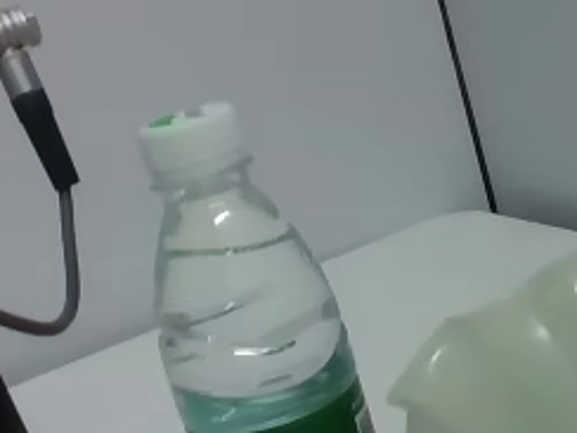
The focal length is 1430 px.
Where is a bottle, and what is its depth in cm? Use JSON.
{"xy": [273, 429], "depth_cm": 44.4}
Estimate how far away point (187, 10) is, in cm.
85.2
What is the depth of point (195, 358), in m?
0.445
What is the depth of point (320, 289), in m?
0.454
